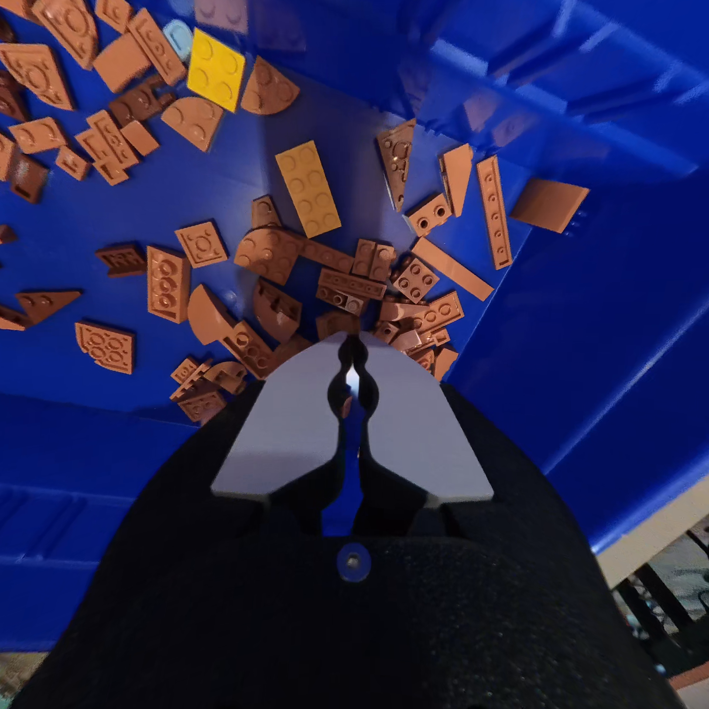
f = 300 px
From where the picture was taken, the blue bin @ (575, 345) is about 11 cm away.
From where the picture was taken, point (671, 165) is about 8 cm away.
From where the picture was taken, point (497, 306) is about 15 cm away.
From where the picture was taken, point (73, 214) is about 12 cm away.
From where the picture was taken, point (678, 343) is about 8 cm away.
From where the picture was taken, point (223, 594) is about 5 cm away.
